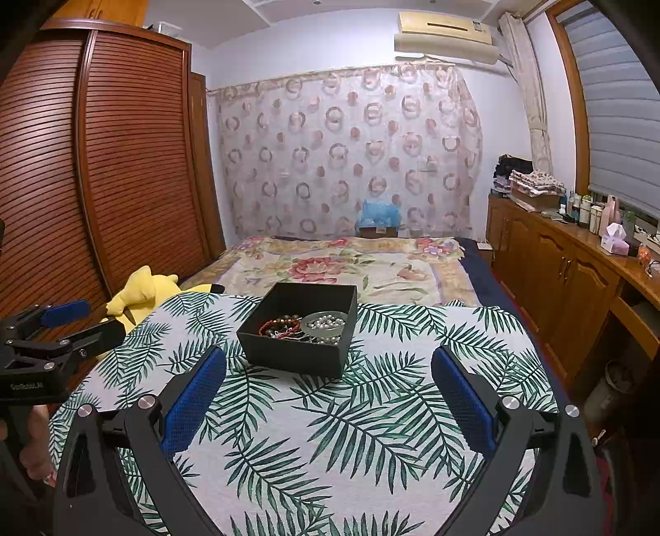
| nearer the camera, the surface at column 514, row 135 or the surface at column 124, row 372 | The surface at column 124, row 372. |
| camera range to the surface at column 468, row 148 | 1655 mm. |
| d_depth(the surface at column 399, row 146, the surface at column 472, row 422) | 1748 mm. |
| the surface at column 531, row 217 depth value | 1186 mm. |
